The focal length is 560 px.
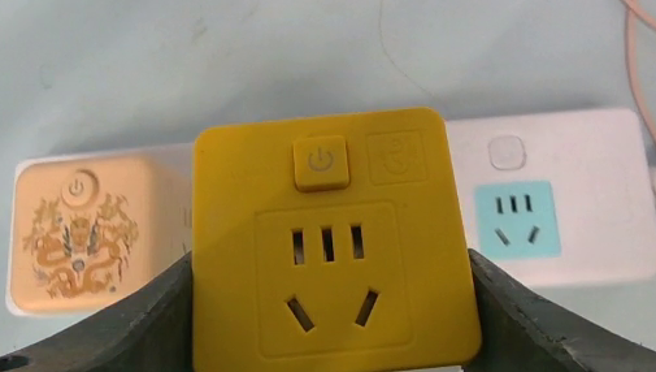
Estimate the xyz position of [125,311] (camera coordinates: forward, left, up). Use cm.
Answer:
(9.9, 3.6, -2.2)

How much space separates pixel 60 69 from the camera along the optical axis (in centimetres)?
32.6

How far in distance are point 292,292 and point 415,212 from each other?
0.101 ft

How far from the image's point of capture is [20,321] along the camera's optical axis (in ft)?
0.955

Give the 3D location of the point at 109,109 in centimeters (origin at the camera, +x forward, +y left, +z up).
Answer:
(31.5, 12.2, 4.2)

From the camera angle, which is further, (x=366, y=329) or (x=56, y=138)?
(x=56, y=138)

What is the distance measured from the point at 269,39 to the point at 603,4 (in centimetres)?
18.1

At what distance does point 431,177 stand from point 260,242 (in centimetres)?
4.0

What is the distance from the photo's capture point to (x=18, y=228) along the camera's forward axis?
207mm

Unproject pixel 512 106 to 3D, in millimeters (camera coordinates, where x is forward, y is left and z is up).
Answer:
(287, -95, 41)

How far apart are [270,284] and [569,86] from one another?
230 millimetres

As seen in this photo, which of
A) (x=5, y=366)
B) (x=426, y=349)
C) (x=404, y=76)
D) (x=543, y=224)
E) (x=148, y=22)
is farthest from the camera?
(x=148, y=22)

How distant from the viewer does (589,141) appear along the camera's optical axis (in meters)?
0.248

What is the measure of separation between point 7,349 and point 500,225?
10.03 inches

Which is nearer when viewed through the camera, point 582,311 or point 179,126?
point 582,311

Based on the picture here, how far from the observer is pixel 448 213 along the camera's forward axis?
119 mm

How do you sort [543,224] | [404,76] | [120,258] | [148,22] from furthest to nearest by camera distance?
1. [148,22]
2. [404,76]
3. [543,224]
4. [120,258]

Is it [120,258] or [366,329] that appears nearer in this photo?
[366,329]

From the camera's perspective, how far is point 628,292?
257mm

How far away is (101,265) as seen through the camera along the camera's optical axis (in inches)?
7.86

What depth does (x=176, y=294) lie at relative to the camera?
0.109m

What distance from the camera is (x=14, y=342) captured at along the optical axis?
0.947 feet

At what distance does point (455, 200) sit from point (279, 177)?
0.039 metres
